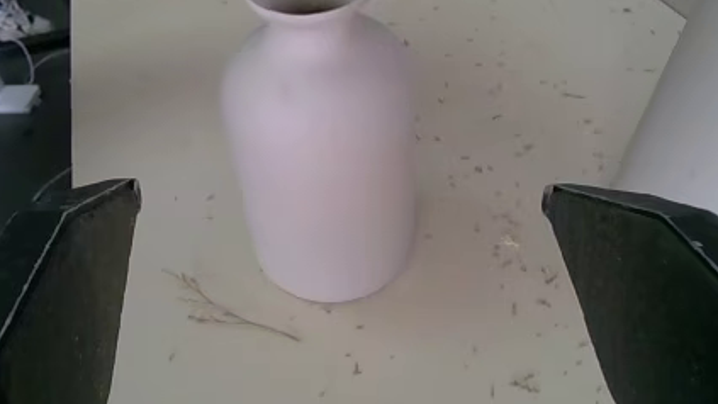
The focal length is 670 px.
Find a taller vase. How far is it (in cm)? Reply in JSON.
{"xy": [318, 84], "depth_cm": 23.0}
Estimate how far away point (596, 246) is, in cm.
9.0
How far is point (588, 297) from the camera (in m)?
0.093
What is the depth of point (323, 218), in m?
0.261
